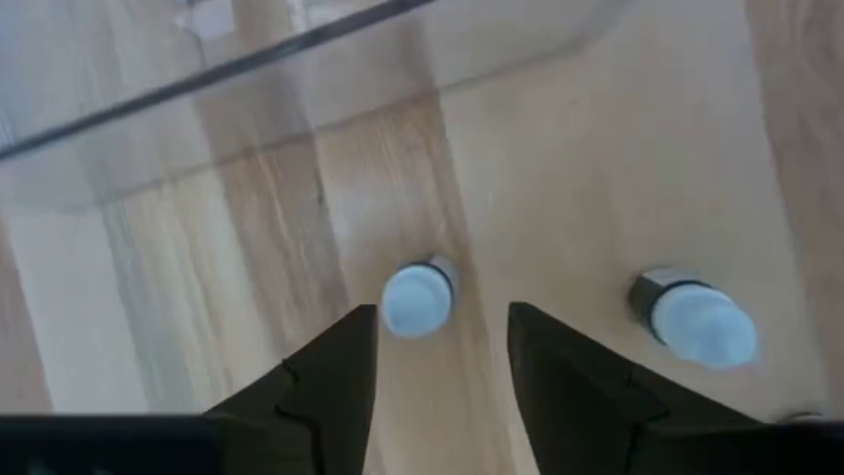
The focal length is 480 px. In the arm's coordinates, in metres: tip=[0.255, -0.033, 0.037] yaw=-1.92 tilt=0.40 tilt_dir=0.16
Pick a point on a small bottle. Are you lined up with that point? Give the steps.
Small bottle: at (697, 321)
Going straight down, the gripper lands at: (464, 304)
Error right in the image: about 0.057 m
Error up in the image: about 0.001 m
Image right, in the arm's axes = (cos(yaw), sin(yaw)) = (cos(-1.92), sin(-1.92)) = (-0.342, -0.940)
Image up, in the arm's axes = (-sin(yaw), cos(yaw)) = (0.940, -0.342)
Move = error right * image right + error up * image up = 0.057 * (-0.342, -0.940) + 0.001 * (0.940, -0.342) = (-0.019, -0.054) m
Goal = tip + move = (0.255, -0.033) + (-0.019, -0.054) = (0.236, -0.087) m
Length of the move = sqrt((-0.019)^2 + (-0.054)^2) = 0.057 m
Lined up (within 0.02 m)? 0.057 >= 0.02, so no
